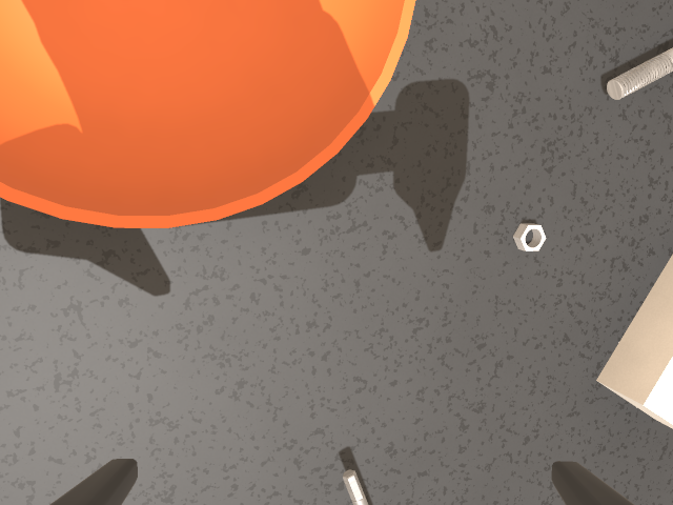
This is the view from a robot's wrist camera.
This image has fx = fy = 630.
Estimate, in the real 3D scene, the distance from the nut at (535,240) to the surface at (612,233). 3.7 cm
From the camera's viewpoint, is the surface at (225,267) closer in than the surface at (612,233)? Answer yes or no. yes
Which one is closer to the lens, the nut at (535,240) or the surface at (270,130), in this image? the surface at (270,130)
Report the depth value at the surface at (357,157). 21.0 cm
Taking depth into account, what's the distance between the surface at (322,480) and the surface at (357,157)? 11.5 cm
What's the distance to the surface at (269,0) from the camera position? 18.8 cm
